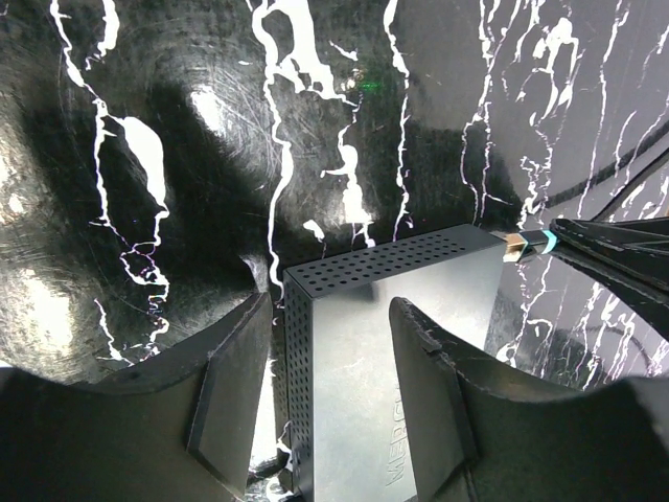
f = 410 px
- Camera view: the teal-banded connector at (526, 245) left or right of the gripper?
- Right
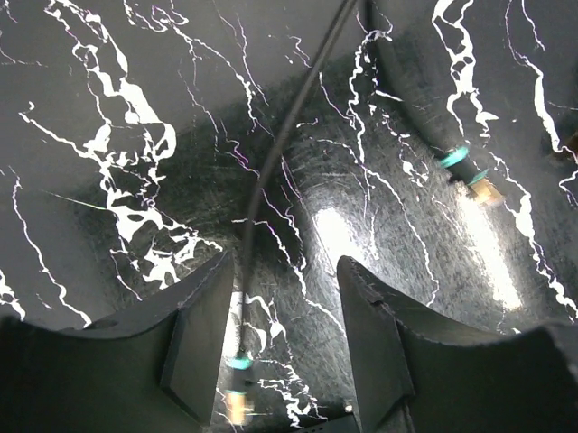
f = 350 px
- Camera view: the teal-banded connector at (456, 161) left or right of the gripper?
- Right
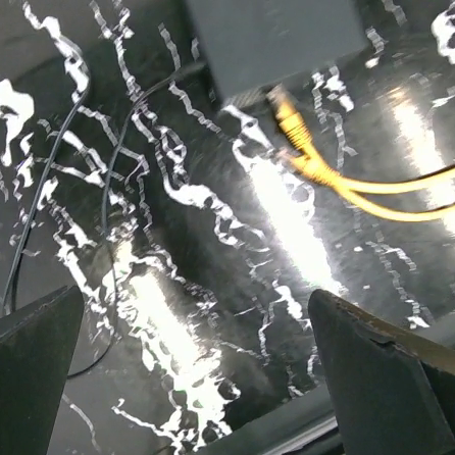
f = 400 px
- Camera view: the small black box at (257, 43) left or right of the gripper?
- Right
